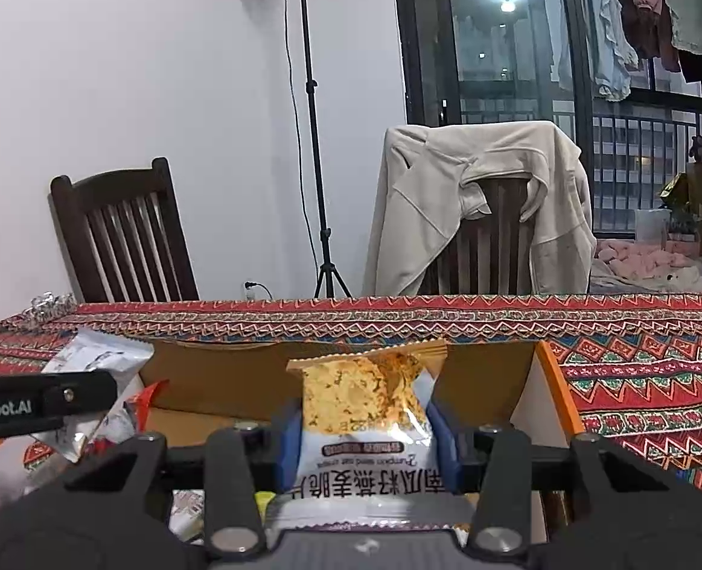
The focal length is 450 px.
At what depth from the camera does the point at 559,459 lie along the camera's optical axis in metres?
0.085

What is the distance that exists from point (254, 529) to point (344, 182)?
172.2 centimetres

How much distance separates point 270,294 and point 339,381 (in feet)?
5.642

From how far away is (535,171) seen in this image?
0.949 metres

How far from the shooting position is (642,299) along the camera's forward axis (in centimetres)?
48.3

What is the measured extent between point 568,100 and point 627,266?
1.555 m

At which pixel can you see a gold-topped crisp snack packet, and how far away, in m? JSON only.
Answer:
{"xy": [361, 403], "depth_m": 0.131}

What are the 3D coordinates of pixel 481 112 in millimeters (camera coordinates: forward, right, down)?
(1777, 553, -747)

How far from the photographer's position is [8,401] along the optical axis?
0.338 ft

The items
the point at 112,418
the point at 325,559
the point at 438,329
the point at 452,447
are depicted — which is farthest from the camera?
the point at 438,329

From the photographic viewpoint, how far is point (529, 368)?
277mm

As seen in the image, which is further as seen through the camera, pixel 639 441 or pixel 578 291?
pixel 578 291

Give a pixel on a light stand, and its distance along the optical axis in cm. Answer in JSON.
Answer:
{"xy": [313, 115], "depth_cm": 158.1}

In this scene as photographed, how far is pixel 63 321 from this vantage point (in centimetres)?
61.6

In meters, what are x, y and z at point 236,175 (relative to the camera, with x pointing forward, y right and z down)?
(1.556, -0.415, -0.395)

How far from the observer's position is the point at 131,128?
999mm

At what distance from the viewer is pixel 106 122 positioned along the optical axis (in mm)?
905

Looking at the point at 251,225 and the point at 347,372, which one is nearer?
the point at 347,372

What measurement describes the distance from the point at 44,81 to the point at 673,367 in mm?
1116

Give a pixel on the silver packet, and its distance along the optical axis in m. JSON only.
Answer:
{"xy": [96, 356], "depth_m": 0.198}
